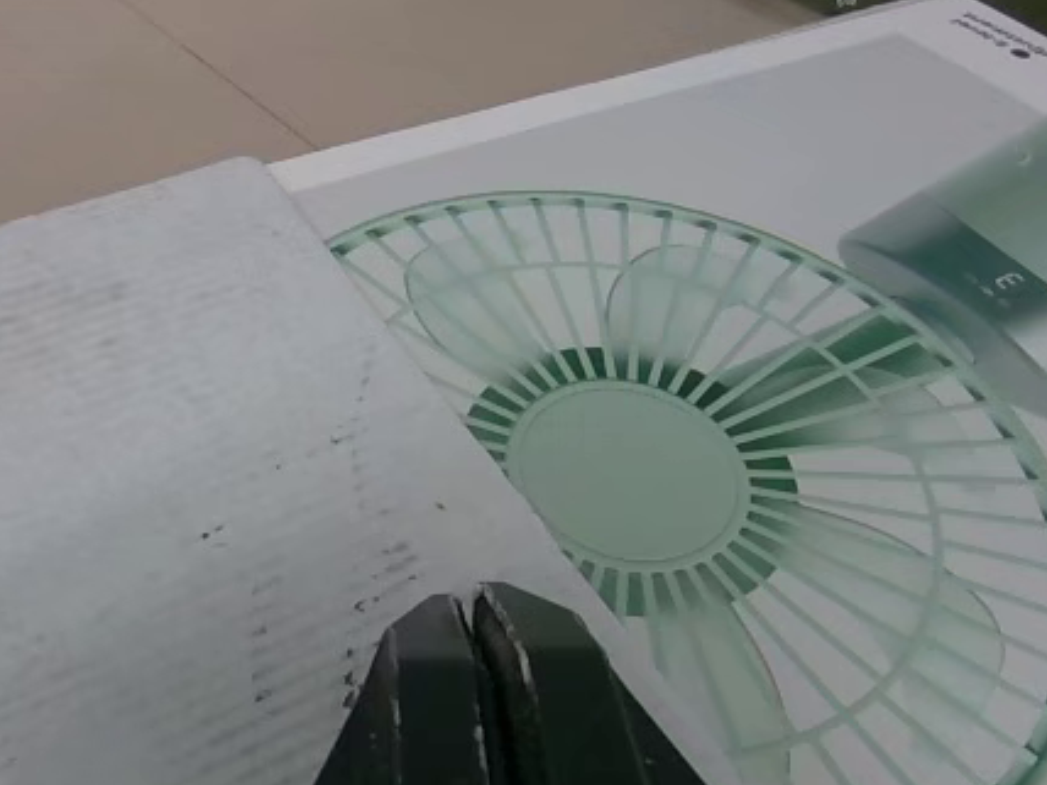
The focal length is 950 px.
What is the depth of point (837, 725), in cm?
10.2
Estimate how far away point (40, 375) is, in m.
0.12
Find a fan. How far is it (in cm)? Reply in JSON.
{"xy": [832, 539], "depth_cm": 11.5}
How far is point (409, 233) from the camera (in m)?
0.14
